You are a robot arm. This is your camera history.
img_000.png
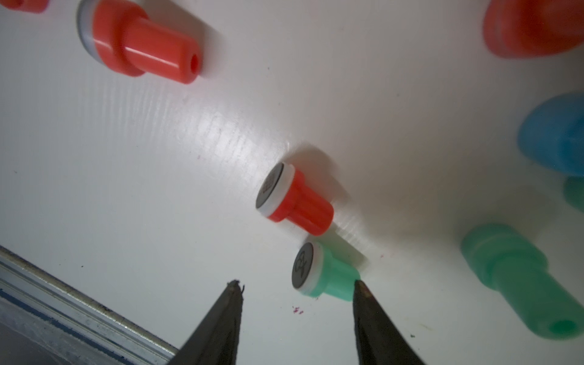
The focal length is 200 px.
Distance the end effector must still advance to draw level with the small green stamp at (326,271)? About 1.2 cm
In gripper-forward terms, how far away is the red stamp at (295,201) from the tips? About 1.7 cm
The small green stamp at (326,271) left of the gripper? No
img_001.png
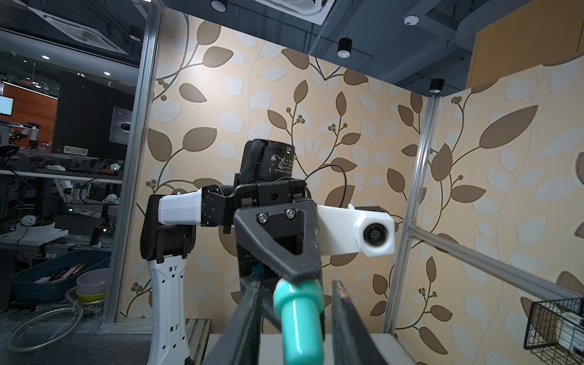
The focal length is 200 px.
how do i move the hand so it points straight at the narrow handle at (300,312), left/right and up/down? 0.1 cm to the right, 0.9 cm down
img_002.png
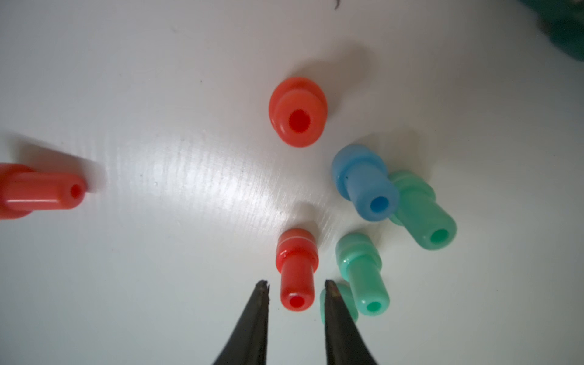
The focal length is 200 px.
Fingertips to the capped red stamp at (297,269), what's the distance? About 1.2 cm
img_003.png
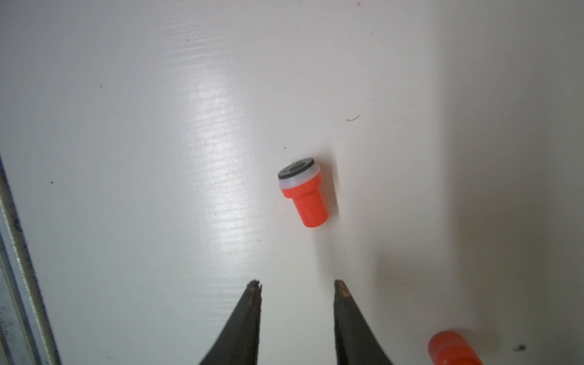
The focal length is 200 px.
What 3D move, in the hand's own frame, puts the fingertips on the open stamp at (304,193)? 0.3 cm to the right, 2.9 cm up, 3.9 cm forward
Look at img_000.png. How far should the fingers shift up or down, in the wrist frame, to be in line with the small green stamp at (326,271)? 0.1 cm up
